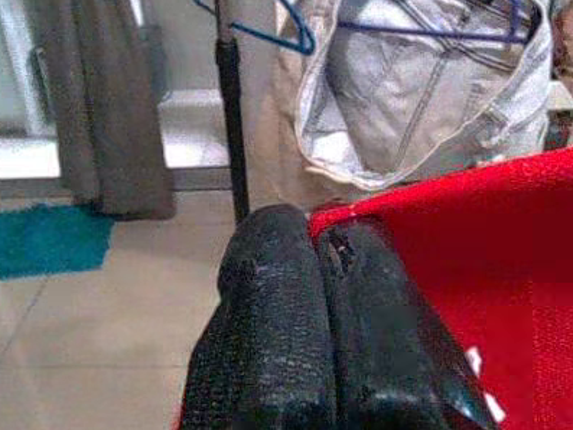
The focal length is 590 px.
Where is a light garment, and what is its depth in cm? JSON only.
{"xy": [368, 114], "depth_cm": 76.2}
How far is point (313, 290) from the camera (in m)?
0.070
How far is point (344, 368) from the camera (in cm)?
6.1
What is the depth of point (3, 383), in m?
1.106
